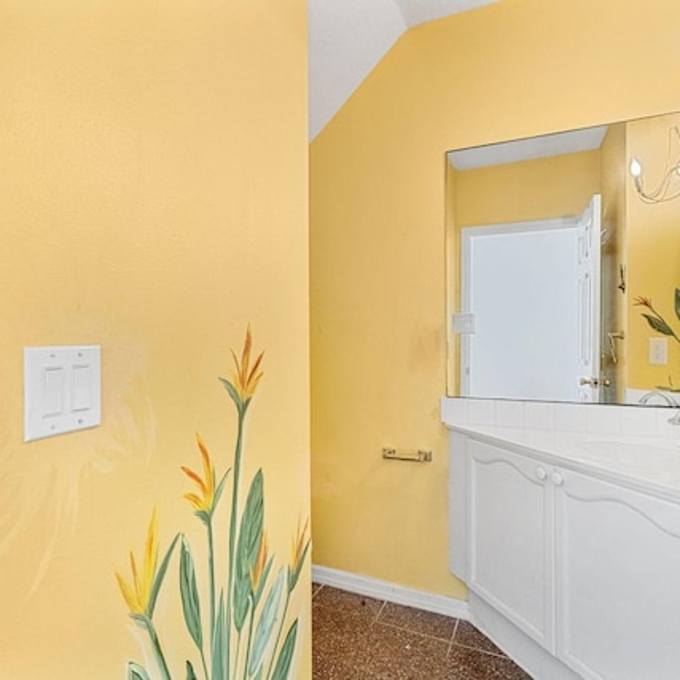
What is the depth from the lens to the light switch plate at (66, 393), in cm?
60.1
